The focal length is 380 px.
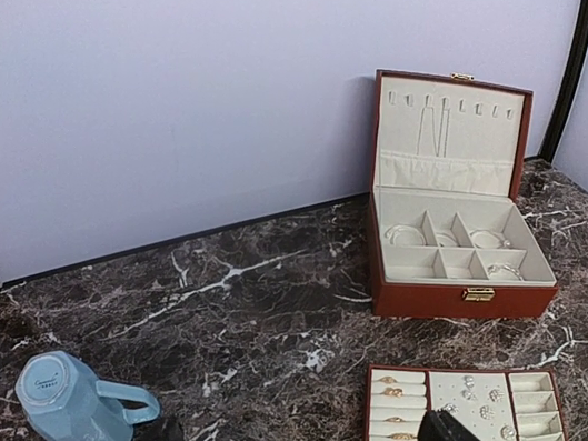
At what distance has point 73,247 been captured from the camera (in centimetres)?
50.3

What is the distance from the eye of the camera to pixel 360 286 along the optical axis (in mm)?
470

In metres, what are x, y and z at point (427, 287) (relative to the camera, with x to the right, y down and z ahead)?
(0.145, 0.072, 0.394)

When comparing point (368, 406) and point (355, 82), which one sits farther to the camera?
point (355, 82)

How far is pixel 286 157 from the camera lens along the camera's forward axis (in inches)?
22.05

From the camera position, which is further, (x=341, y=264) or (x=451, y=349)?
(x=341, y=264)

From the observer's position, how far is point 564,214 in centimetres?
59.1

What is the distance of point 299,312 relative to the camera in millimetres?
437

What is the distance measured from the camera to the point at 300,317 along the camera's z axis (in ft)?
1.415

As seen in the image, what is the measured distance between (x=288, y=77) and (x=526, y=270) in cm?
41.4

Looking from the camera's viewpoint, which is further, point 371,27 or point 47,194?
point 371,27

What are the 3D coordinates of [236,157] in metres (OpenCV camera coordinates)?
(-0.081, -0.089, 0.527)

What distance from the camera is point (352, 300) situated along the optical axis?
0.452 metres

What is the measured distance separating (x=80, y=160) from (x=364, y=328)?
16.12 inches

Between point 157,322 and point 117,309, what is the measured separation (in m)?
0.062

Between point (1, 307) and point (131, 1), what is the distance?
17.36 inches

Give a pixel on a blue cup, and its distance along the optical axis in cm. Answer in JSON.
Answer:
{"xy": [66, 409], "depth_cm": 22.8}

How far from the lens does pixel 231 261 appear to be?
503 millimetres
